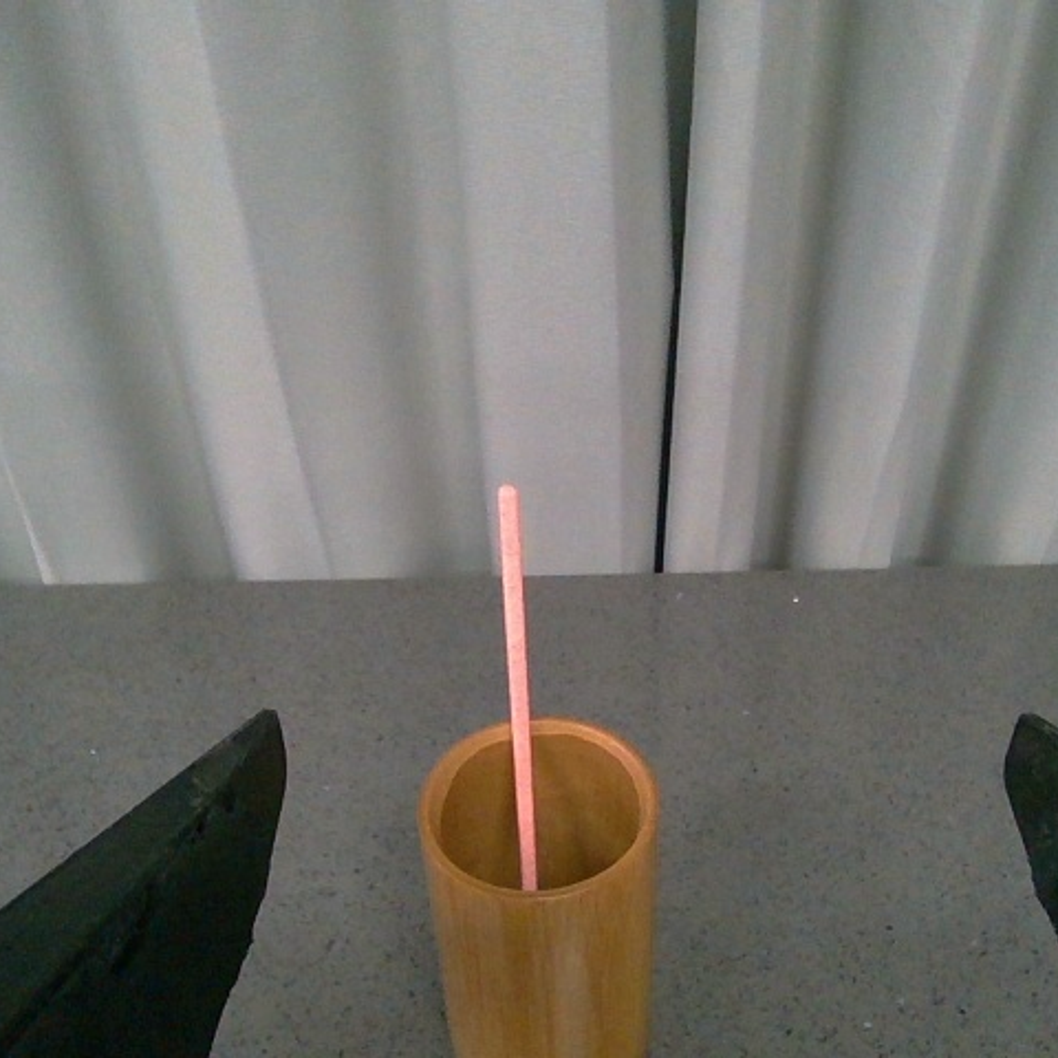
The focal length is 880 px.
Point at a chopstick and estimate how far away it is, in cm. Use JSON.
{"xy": [516, 673], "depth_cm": 31.3}
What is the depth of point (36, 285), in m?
0.550
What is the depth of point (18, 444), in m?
0.601
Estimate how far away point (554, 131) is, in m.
0.495
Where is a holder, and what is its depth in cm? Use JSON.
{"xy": [538, 904], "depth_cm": 26.0}
